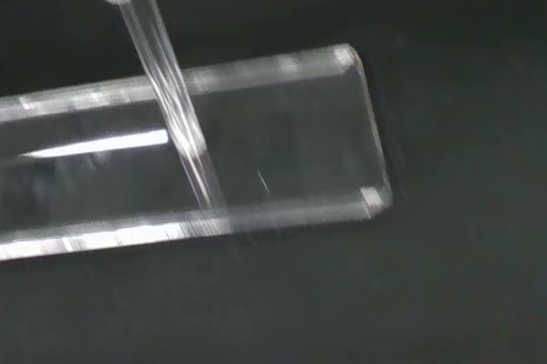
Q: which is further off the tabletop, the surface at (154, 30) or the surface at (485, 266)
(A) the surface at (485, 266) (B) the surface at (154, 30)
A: B
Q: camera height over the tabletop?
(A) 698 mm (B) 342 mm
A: B
